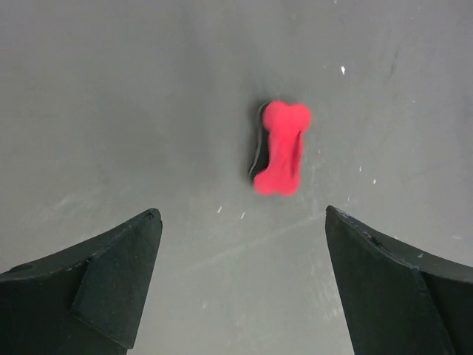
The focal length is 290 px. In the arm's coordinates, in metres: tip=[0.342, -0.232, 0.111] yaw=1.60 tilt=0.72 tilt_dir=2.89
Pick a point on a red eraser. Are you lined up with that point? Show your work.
Red eraser: pixel (286, 121)
Spot straight below the gripper: (217, 182)
Error right in the picture ~ 0.048 m
Error up in the picture ~ 0.047 m
Picture right, in the arm's axes = (cos(yaw), sin(yaw)) = (cos(1.60), sin(1.60)) = (-0.029, 1.000)
Picture up, in the arm's axes = (-sin(yaw), cos(yaw)) = (-1.000, -0.029)
Move = error right * picture right + error up * picture up = 0.048 * (-0.029, 1.000) + 0.047 * (-1.000, -0.029) = (-0.048, 0.047) m
Target = tip + move = (0.342, -0.232) + (-0.048, 0.047) = (0.294, -0.185) m
Distance to move = sqrt((-0.048)**2 + 0.047**2) = 0.067 m
Lined up (within 0.02 m)? 0.067 >= 0.02, so no
